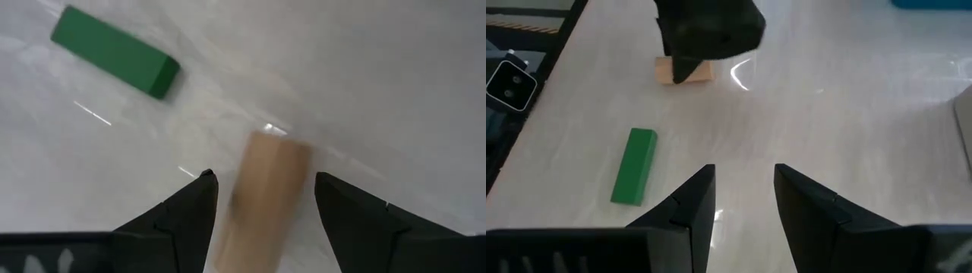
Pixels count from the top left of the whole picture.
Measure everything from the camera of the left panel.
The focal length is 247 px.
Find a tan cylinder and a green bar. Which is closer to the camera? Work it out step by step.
Tan cylinder: at (262, 198), depth ≈ 11.9 cm
Green bar: at (116, 51), depth ≈ 14.2 cm
Comparison: 11.9 < 14.2
Closer: tan cylinder
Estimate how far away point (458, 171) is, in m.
0.13
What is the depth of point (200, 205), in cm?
7.7
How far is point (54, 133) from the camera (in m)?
0.17
